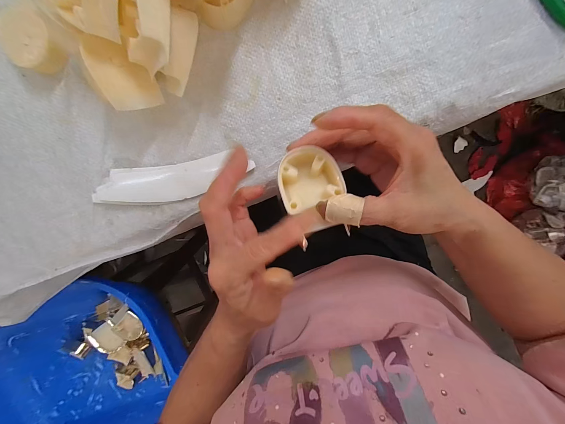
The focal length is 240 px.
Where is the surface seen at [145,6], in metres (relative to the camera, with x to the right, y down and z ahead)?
(-0.093, -0.140, 0.166)

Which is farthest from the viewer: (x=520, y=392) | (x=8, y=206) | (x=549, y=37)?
(x=8, y=206)

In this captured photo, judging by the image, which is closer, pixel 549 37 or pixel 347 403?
pixel 347 403

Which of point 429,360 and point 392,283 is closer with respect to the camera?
point 429,360

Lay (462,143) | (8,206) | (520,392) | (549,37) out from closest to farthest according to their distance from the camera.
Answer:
(520,392) < (549,37) < (8,206) < (462,143)

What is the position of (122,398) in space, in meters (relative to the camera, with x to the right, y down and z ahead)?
(-0.398, 0.463, 0.605)

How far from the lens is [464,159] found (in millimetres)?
906

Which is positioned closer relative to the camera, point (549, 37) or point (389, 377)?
point (389, 377)

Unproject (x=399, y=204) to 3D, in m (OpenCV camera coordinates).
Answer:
(0.078, -0.005, 0.163)

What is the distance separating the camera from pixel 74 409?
1.976ft

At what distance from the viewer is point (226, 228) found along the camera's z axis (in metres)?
0.169

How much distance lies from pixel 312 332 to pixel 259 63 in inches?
10.60

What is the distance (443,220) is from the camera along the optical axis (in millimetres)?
170

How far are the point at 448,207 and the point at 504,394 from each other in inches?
4.94

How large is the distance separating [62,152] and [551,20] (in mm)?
492

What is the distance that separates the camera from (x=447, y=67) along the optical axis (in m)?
0.230

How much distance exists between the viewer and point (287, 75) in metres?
0.241

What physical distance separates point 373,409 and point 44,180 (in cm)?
38.2

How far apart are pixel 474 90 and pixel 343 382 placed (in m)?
0.285

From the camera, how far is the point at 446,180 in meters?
0.163

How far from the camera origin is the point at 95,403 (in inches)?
23.76

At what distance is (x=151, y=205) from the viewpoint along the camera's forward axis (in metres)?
0.262

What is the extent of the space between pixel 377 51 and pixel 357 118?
0.135 metres
